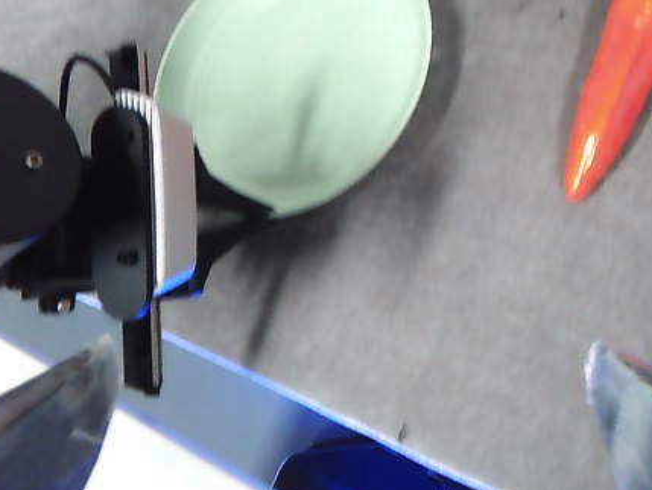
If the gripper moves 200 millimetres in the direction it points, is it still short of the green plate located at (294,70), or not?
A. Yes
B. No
A
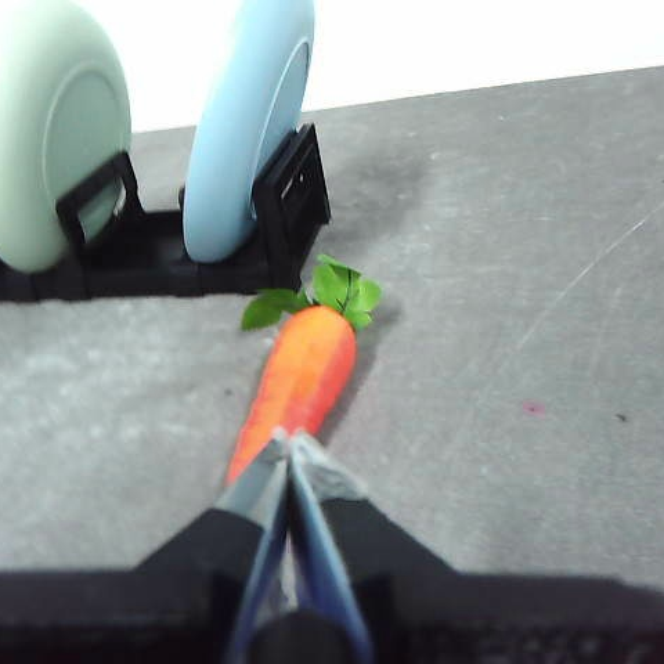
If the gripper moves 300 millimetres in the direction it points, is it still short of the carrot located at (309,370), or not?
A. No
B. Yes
A
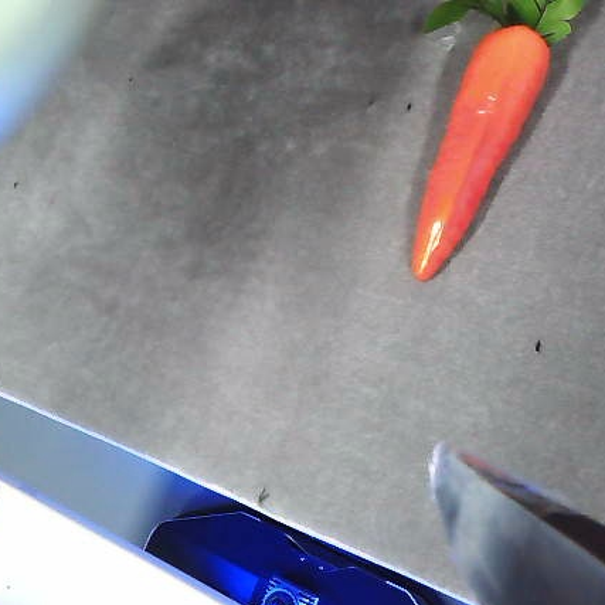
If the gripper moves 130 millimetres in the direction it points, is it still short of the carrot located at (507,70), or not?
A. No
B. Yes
B
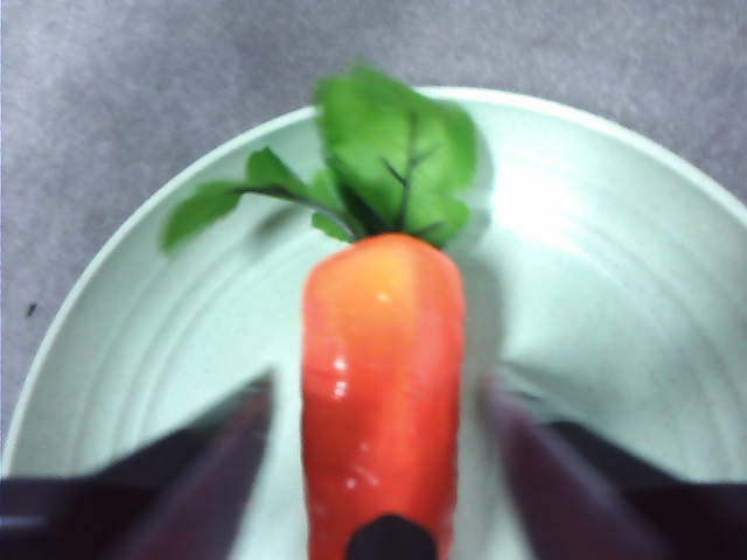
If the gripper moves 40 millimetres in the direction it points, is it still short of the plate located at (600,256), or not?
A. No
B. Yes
A
